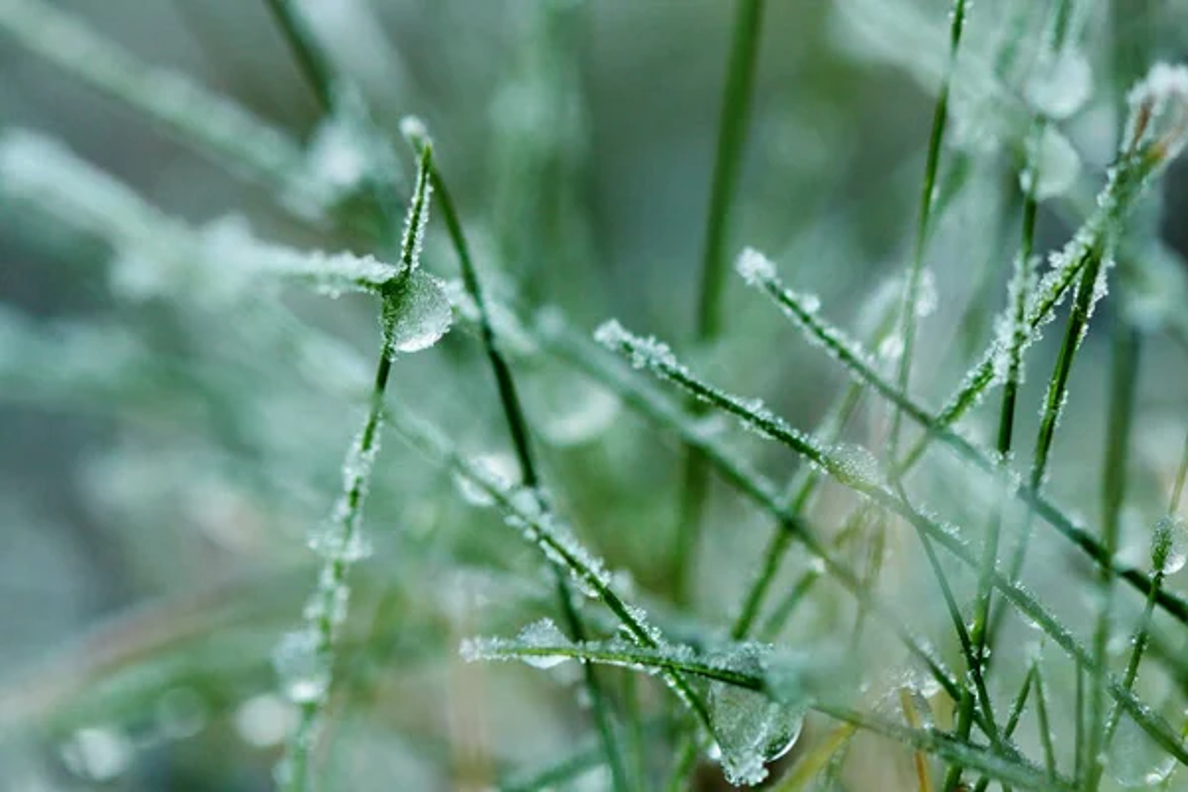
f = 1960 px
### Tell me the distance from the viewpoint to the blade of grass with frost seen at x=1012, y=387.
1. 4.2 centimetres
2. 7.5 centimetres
2

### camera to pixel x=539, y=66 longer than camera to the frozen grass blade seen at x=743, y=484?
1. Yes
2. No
1

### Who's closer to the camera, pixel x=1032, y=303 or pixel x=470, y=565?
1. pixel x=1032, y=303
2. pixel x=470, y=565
1

